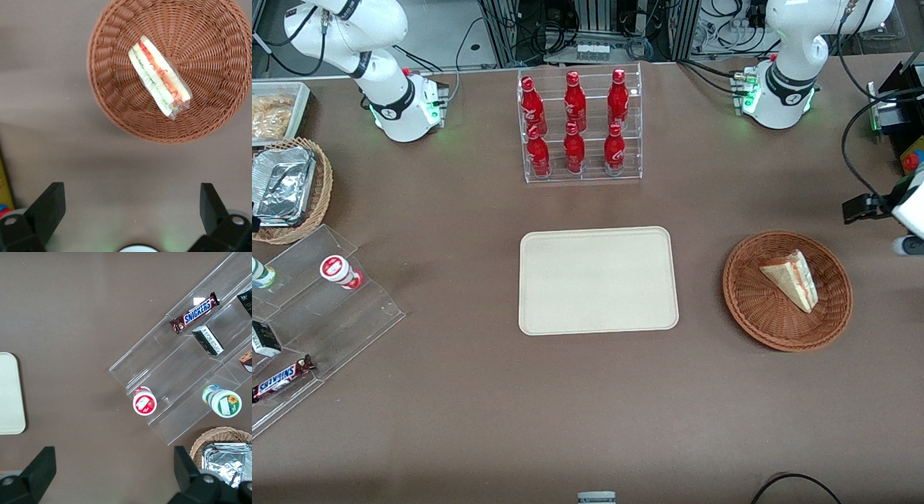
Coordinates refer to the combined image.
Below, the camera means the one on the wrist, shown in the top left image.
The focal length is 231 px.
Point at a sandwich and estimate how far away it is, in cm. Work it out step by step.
Location: (160, 76)
Edge pixels: (145, 87), (173, 67)
Apparent span = √((173 - 145)² + (87 - 67)²) = 34 px
Physical span ≈ 5.5 cm
Depth = focal length × physical span / apparent span = 231 × 5.5 / 34 = 37.4 cm
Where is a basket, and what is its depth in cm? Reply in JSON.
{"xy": [209, 38], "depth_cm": 42.2}
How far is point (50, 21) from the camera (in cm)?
43.0
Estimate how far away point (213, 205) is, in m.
0.12
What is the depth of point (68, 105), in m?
0.49
